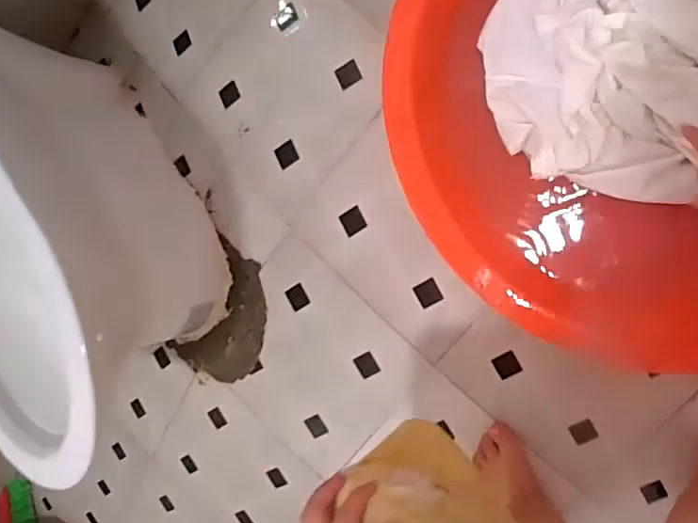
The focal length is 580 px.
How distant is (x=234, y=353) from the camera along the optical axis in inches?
38.05

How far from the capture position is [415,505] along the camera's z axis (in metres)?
0.475

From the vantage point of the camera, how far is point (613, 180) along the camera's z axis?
59.6cm

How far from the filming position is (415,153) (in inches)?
25.56

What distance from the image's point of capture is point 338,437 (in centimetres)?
91.9

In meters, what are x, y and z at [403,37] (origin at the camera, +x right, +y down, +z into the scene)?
(0.048, -0.256, 0.633)

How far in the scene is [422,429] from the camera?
2.069ft

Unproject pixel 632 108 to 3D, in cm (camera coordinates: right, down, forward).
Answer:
(30.1, -17.5, 56.7)

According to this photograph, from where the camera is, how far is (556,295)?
68.5 cm

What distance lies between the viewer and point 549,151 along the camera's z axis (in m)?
0.628

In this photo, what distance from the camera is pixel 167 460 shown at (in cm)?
110.4

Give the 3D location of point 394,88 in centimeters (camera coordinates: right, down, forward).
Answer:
(4.3, -19.7, 64.6)
